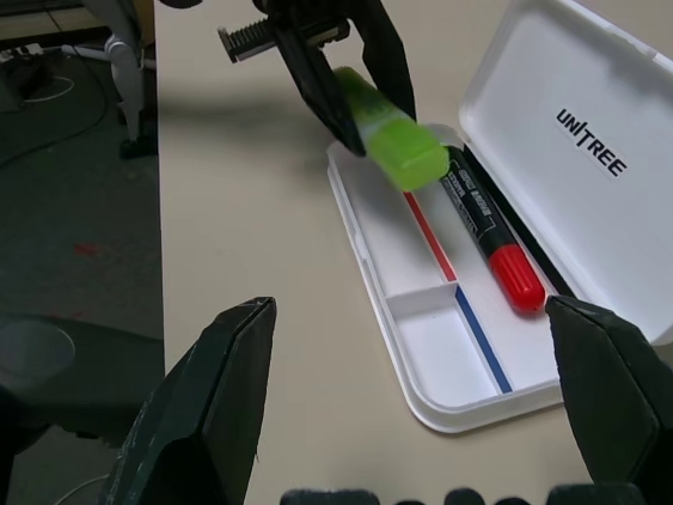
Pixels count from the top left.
Q1. If a hand at the photo's centre reaches for the red cap near (514,272), does it go left or right?
A1. Right

Q2. Imagine wiping the image blank with a sideways stroke beginning at the right border. Does the case near (625,162) vanish ahead of the centre point?
A2. Yes

Q3. If I poke the red cap near (514,272) on its right side, will it slide toward the centre of the photo?
A3. Yes

